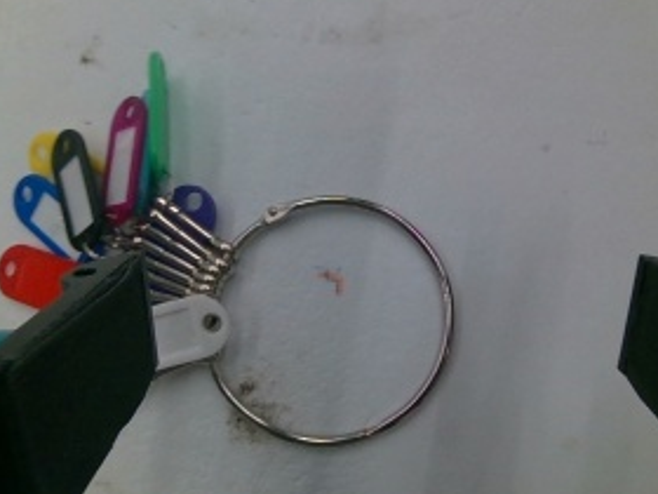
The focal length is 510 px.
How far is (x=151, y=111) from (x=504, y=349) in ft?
0.497

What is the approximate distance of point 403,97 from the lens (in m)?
0.186

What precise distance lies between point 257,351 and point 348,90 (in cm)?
10.2

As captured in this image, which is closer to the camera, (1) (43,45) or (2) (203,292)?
(2) (203,292)

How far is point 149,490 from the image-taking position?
18.7 cm

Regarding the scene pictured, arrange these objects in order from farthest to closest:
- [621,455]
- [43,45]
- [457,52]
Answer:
[43,45] → [457,52] → [621,455]

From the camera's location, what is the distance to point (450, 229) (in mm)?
178

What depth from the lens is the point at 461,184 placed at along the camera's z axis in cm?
17.9

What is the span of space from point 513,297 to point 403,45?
9.9 centimetres

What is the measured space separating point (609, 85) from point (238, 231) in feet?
0.463

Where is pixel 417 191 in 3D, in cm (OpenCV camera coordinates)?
(3.1, -2.0, 18.1)

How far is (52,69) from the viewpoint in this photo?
0.213m

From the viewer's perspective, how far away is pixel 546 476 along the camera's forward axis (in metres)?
0.164

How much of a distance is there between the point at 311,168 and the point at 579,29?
4.20 inches

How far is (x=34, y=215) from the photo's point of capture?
207 millimetres

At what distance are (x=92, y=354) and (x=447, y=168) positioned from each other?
5.44 inches

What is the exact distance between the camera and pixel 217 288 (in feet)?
0.608

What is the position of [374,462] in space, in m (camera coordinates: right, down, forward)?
(0.016, 0.074, 0.174)

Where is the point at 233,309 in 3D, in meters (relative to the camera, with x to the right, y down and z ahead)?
(-0.035, 0.023, 0.189)

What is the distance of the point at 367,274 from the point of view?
181 mm

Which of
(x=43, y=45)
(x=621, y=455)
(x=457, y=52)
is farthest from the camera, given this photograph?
(x=43, y=45)

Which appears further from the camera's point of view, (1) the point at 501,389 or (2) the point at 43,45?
(2) the point at 43,45

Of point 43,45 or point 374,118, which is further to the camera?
point 43,45
